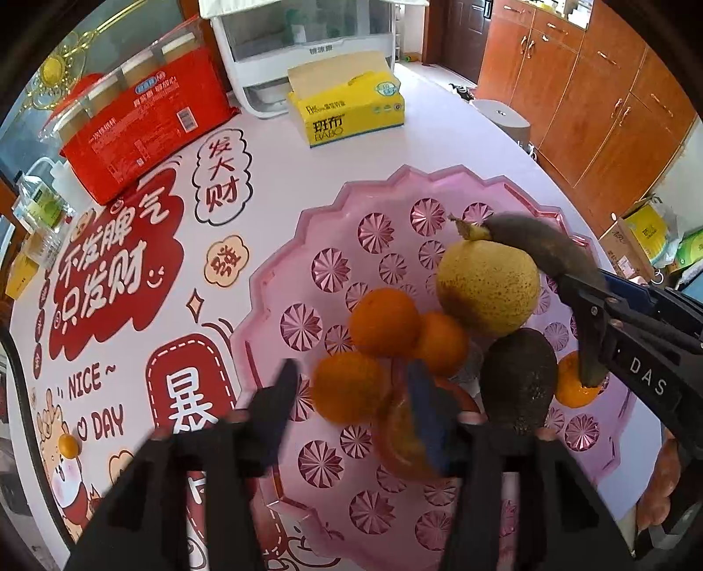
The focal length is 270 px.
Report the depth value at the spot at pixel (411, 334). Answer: 15.9 cm
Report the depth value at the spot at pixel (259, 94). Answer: 29.3 cm
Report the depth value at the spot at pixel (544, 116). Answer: 102.9 cm
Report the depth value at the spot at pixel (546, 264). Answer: 14.3 cm
